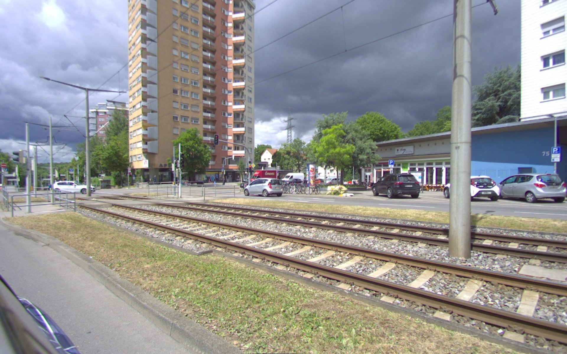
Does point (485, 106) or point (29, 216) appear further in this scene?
point (485, 106)

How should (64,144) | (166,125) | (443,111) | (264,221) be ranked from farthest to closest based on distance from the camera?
1. (443,111)
2. (166,125)
3. (64,144)
4. (264,221)

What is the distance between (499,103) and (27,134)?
5726 cm

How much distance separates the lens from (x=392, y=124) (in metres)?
56.8

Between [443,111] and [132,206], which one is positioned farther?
[443,111]

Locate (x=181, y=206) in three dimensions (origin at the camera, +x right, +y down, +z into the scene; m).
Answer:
(-6.07, 1.83, 18.31)

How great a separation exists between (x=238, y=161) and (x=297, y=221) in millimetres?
70159

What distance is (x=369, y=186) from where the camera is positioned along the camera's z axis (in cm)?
4208

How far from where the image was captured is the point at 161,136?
6136 cm

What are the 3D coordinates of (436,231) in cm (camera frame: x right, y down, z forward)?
(439, 150, 824)

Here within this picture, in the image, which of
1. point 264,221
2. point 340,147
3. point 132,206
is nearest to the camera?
point 264,221

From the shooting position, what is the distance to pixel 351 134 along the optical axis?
3529cm

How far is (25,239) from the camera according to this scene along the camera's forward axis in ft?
24.6

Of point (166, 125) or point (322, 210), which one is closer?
point (322, 210)

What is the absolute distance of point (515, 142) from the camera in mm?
24744

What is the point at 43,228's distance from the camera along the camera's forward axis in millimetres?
8608

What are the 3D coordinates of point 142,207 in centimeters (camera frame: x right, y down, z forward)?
(-807, 179, 1738)

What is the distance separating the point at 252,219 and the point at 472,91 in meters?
8.19

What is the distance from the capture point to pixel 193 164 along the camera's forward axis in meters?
56.3

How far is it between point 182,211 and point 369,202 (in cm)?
1089

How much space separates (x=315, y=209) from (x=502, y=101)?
48.6 meters

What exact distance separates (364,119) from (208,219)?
5062 cm

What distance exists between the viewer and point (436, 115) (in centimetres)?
7125
